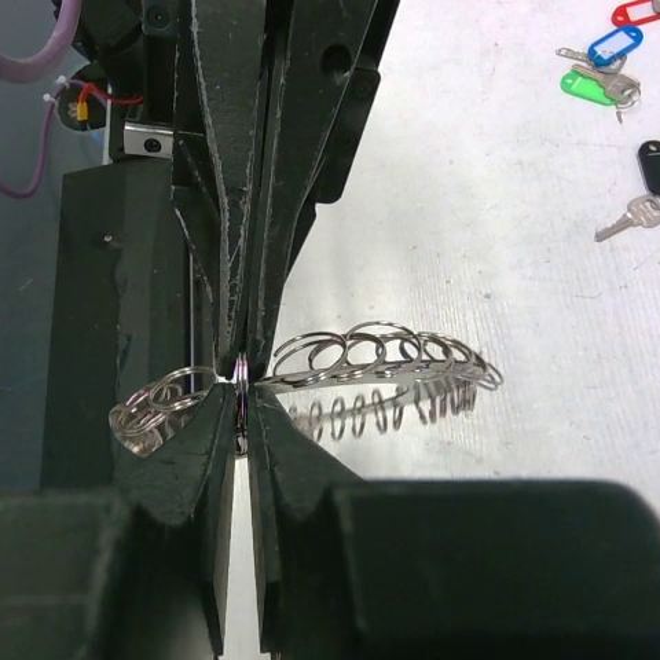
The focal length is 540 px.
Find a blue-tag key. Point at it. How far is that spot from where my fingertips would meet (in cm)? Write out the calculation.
Where the fingertips would meet: at (239, 396), depth ~ 14.9 cm
Blue-tag key: at (624, 40), depth ~ 44.6 cm
Ahead = object depth - fingertip depth = 44.6 - 14.9 = 29.7 cm
Right of the fingertips ~ 31.5 cm
Down from the fingertips ~ -25.8 cm
Distance = sqrt(ahead**2 + right**2 + down**2) = sqrt(29.7**2 + 31.5**2 + (-25.8)**2) = 50.4 cm
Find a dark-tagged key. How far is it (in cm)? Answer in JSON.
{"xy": [655, 157], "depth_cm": 41.0}
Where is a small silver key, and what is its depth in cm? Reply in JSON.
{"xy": [645, 212], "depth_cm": 40.3}
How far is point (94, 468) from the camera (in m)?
0.457
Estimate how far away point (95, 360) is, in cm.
48.8
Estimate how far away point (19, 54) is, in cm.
64.1
